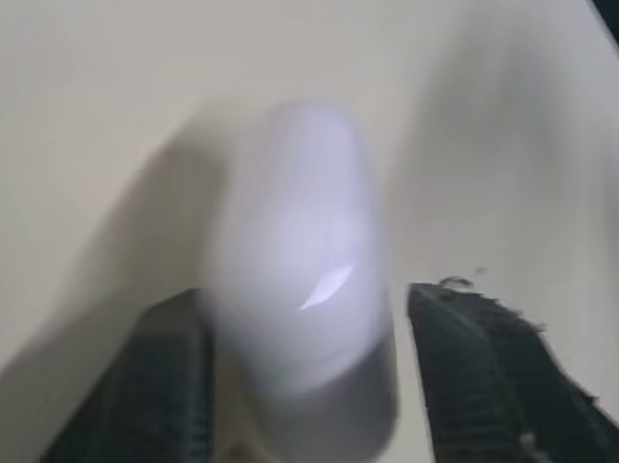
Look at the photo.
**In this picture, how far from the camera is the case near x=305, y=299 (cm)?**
8 cm.

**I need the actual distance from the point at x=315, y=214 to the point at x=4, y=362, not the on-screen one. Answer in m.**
About 0.04 m apart.

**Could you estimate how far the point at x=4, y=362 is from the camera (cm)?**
The depth is 9 cm.

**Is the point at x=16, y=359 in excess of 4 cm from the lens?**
Yes

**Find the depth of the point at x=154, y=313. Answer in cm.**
9 cm, roughly.

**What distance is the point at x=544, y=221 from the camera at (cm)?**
27 cm.

